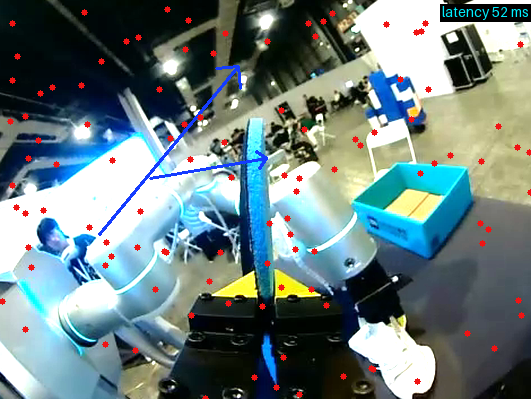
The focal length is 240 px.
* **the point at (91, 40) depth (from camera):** 315 cm.
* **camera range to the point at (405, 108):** 322 cm.
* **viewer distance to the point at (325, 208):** 34 cm.
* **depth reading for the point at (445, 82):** 405 cm.
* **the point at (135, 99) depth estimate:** 523 cm.
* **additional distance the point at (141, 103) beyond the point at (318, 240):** 526 cm.
